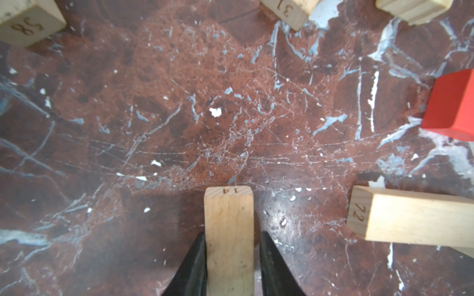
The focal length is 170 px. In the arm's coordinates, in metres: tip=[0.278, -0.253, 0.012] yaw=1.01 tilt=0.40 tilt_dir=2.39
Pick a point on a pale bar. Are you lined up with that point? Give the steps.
Pale bar: at (228, 210)
Spot straight below the gripper: (234, 243)
Error right in the image ≈ -0.004 m
Error up in the image ≈ 0.023 m
Image right, in the arm's axes = (cos(yaw), sin(yaw)) = (cos(1.01), sin(1.01)) = (0.532, 0.847)
Image up, in the arm's axes = (-sin(yaw), cos(yaw)) = (-0.847, 0.532)
Move = error right * image right + error up * image up = -0.004 * (0.532, 0.847) + 0.023 * (-0.847, 0.532) = (-0.022, 0.009) m
Goal = tip + move = (0.278, -0.253) + (-0.022, 0.009) = (0.256, -0.244) m
Distance to move = sqrt((-0.022)^2 + 0.009^2) = 0.024 m
Lined up (within 0.02 m)? 0.024 >= 0.02, so no
